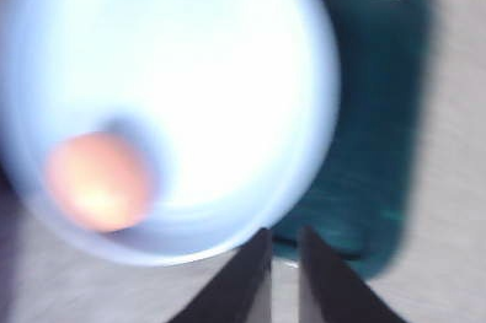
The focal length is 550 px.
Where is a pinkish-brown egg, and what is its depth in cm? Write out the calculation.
Position in the image: (97, 178)
Endpoints: (86, 134), (113, 230)
Apparent size = √((113 - 86)² + (230 - 134)²) = 100 px
Real size ≈ 5.5 cm
Distance = focal length · real size / apparent size = 550 · 5.5 / 100 = 30.2 cm
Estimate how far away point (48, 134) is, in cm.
33.9
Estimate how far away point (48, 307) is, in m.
0.354
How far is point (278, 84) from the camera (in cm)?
30.9
